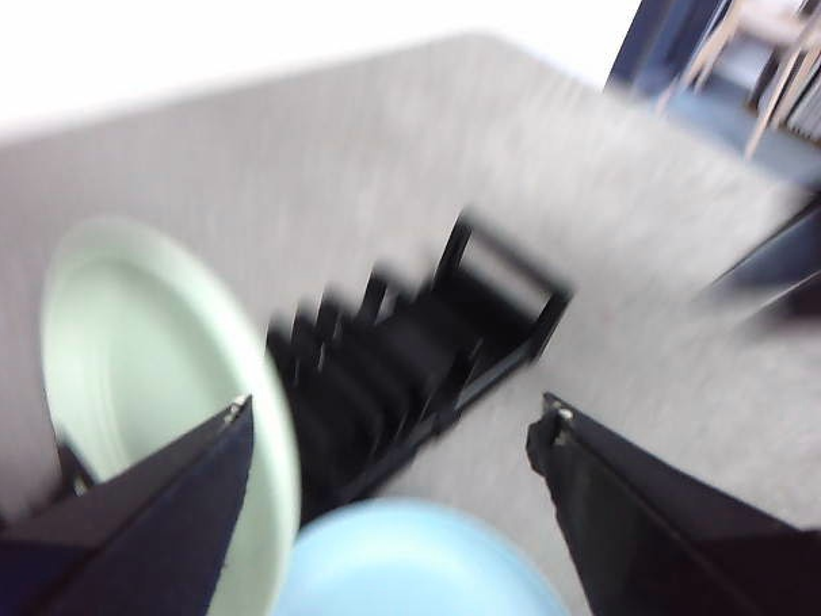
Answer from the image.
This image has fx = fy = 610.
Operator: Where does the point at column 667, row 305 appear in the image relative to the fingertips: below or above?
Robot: Above
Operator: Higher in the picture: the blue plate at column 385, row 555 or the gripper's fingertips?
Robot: The gripper's fingertips
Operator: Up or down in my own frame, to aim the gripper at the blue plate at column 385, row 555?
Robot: Down
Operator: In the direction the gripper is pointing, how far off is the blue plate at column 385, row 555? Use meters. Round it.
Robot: 0.19 meters
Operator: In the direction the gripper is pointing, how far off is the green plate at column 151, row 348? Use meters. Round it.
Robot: 0.18 meters
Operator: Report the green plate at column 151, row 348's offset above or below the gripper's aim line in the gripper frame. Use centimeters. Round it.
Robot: Down by 7 centimeters
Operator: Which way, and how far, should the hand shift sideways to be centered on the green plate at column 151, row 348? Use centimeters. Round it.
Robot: Left by 13 centimeters
